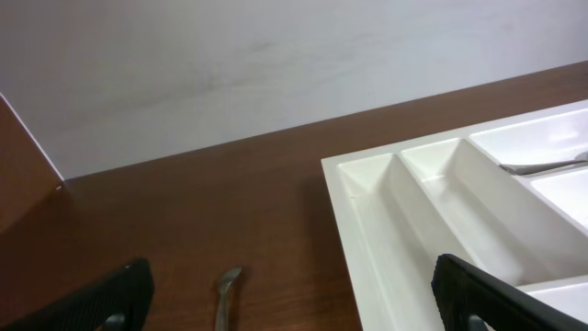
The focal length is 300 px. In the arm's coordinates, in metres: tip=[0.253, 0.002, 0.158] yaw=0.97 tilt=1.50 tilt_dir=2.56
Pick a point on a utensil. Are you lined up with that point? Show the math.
Utensil: at (223, 284)
Where the gripper would land if it went straight down: below the image
Gap right in the image ≈ -0.112 m
Gap up in the image ≈ 0.140 m
Image right, in the arm's axes = (cos(yaw), sin(yaw)) = (cos(0.97), sin(0.97)) = (0.565, 0.825)
Image up, in the arm's axes = (-sin(yaw), cos(yaw)) = (-0.825, 0.565)
Move = gap right · image right + gap up · image up = -0.112 · (0.565, 0.825) + 0.140 · (-0.825, 0.565) = (-0.179, -0.013) m
New position = tip + move = (0.253, 0.002) + (-0.179, -0.013) = (0.074, -0.011) m
Length of the move = √((-0.179)² + (-0.013)²) = 0.179 m
Lined up (within 0.02 m)? 0.179 ≥ 0.02, so no
